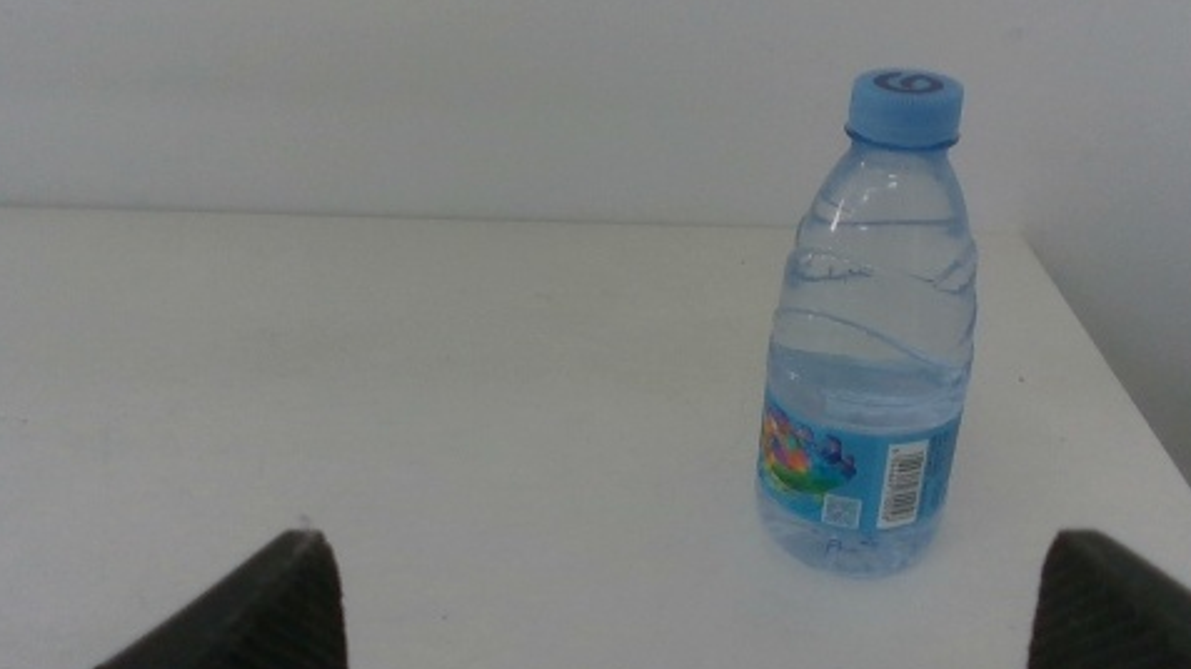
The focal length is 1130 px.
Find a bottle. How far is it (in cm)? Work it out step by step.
Location: (870, 343)
Endpoints: (843, 571), (905, 70)
Size in pixels = √((905 − 843)² + (571 − 70)²) = 505 px
Actual size ≈ 16.1 cm
Depth = focal length × actual size / size in pixels = 1130 × 16.1 / 505 = 36.0 cm
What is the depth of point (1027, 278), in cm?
59.8
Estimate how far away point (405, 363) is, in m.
0.500
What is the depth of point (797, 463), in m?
0.358
